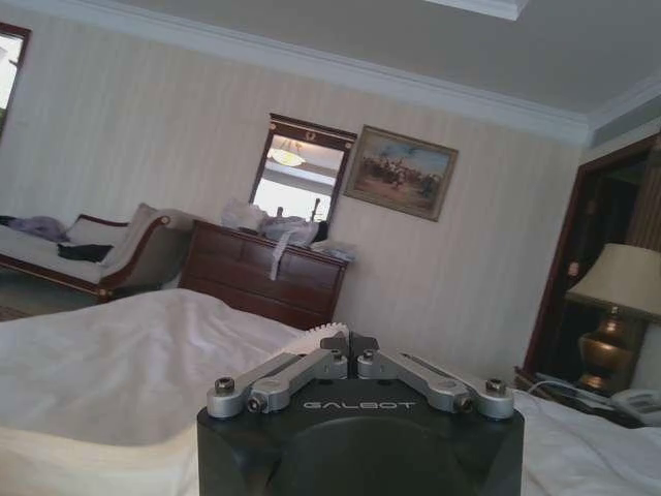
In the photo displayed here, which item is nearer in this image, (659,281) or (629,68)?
(659,281)

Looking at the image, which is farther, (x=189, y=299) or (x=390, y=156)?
(x=390, y=156)

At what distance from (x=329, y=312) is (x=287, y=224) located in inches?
28.23

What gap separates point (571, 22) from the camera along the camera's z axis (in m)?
2.245

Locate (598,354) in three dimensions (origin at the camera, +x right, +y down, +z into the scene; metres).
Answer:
(1.319, 0.499, 1.936)

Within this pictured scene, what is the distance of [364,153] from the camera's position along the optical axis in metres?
3.372

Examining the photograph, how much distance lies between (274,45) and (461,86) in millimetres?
1604

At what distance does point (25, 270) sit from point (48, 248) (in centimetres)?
19.9

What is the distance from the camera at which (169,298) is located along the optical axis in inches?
51.14

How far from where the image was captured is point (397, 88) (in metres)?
3.378

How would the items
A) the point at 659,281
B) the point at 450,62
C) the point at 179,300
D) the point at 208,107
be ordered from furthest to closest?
the point at 208,107 > the point at 450,62 > the point at 659,281 > the point at 179,300

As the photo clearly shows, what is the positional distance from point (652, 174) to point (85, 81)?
171.86 inches

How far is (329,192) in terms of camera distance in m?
3.356

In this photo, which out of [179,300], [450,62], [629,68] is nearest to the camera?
[179,300]

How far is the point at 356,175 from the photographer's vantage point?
3.372m

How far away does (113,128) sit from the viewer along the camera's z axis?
3.547m

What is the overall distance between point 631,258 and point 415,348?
5.769ft

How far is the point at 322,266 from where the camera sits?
114.06 inches

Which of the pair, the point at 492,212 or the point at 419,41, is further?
the point at 492,212

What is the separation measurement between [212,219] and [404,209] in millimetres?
1628

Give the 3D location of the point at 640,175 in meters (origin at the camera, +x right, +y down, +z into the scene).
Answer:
(2.183, -0.532, 2.772)

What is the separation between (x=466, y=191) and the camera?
3321mm

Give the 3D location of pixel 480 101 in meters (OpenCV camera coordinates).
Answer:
(1.283, -1.243, 3.327)
